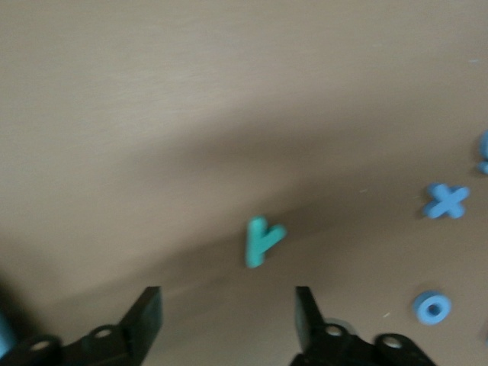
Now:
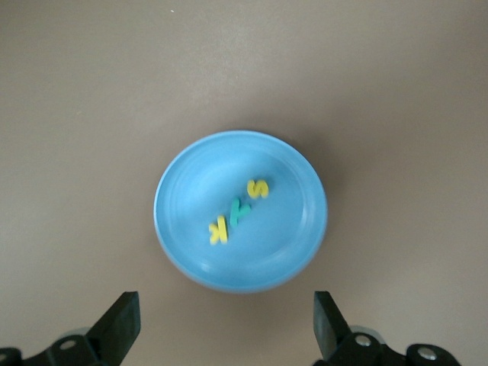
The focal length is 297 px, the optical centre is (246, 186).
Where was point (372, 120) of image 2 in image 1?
[139, 261]
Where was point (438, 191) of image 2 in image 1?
out of view
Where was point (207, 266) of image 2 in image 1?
out of view
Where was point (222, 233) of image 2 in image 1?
out of view
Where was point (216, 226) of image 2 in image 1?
out of view
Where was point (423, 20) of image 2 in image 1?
[232, 130]
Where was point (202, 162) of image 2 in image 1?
out of view
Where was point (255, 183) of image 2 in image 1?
out of view
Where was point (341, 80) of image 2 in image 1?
[89, 191]
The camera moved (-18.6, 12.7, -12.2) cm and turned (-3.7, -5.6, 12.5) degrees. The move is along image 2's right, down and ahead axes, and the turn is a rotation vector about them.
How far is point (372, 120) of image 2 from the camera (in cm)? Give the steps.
In image 1: (139, 261)
Lens distortion: small
With the camera's turn undone = (139, 261) rotated by (3.7, 5.6, -12.5) degrees = (188, 257)
Disparity in x = 188 - 372 = -184 px
Pixels from centre = 188 - 246 = -58 px
Depth = (focal length * move right - pixels from centre * move ahead) / disparity = (297 * (-18.6) - (-58) * (-12.2)) / (-184) = (-5524.2 - 707.6) / (-184) = -6231.8 / (-184) = 33.9 cm
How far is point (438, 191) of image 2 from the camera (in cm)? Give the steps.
In image 1: out of view, so can't triangulate
Depth by eye ~ 36.2 cm
